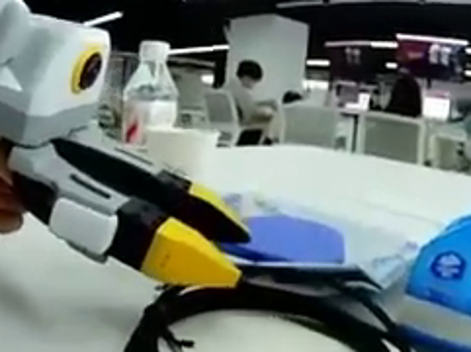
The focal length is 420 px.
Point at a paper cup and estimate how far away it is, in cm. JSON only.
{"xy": [184, 149], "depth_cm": 38.5}
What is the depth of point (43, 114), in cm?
18.6
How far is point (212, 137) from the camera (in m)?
0.41
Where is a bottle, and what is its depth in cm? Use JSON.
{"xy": [149, 98], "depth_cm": 41.8}
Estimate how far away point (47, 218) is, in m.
0.17
